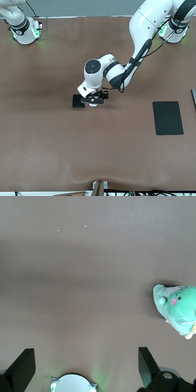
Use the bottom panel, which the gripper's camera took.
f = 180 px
Is the plush toy at pixel 183,310 located at the right of the gripper, in this picture? Return a boolean.
Answer: true
How far does the hand need to go straight ahead to be even with the plush toy at pixel 183,310 in cm?
Answer: 24.5
